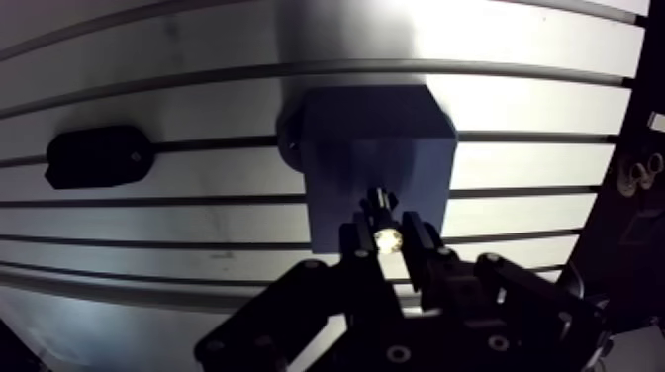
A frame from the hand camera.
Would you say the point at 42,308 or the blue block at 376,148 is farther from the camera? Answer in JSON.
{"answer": "point at 42,308"}

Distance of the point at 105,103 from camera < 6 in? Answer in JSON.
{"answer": false}

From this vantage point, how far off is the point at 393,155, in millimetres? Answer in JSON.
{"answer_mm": 179}

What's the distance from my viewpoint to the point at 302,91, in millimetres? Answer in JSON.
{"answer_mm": 234}

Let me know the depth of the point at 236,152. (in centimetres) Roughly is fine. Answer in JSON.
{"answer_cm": 26}

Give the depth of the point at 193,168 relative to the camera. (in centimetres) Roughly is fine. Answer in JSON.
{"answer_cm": 27}

